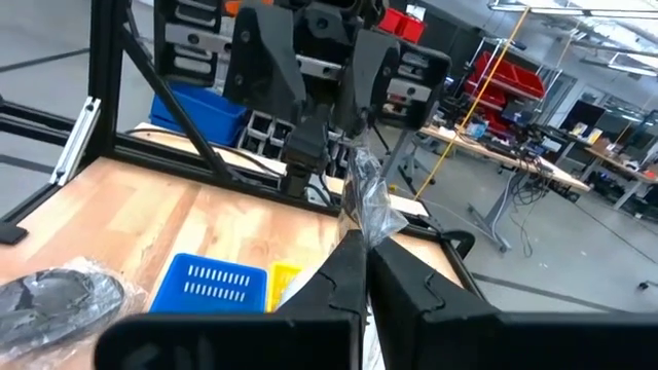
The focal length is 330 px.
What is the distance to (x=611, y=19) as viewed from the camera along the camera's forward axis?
14.135 ft

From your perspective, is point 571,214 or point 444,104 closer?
point 444,104

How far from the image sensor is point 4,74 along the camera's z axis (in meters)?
2.379

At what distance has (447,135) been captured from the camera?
2286 millimetres

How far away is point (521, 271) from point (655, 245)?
316.5cm

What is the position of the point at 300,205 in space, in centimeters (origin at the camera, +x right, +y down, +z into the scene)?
(-6.1, 3.7, 68.9)

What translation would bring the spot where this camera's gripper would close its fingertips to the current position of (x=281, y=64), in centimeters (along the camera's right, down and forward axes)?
(-3.5, -7.9, 5.4)

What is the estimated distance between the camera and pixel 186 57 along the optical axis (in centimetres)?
20.2

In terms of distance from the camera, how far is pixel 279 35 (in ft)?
0.576

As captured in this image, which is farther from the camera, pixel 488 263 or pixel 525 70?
pixel 525 70

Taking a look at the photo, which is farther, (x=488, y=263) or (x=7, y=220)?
(x=488, y=263)

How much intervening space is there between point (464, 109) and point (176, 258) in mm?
2498

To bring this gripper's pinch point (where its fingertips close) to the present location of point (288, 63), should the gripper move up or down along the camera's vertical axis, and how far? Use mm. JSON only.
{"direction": "up", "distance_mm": 80}

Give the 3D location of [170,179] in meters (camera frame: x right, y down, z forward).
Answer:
(-0.297, -0.014, 0.613)

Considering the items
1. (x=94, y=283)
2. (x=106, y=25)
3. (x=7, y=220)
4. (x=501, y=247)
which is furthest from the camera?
(x=501, y=247)

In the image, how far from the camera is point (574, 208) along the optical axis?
4758 millimetres

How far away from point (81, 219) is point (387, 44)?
19.06 inches

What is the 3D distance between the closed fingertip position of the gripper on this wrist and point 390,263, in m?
0.030

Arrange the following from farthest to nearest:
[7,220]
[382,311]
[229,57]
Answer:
[7,220], [229,57], [382,311]

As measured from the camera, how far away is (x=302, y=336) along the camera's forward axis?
0.035 metres

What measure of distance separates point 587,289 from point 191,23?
11.764ft

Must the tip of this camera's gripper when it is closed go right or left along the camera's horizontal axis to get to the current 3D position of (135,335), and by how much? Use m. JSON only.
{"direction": "left", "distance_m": 0.031}

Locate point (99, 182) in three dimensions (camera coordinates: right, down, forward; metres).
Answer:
(-0.377, -0.007, 0.537)

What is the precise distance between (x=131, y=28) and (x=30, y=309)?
413 millimetres

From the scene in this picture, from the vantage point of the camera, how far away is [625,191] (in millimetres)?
4825

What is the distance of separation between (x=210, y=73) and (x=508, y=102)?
540.9cm

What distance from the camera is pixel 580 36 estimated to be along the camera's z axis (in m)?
4.621
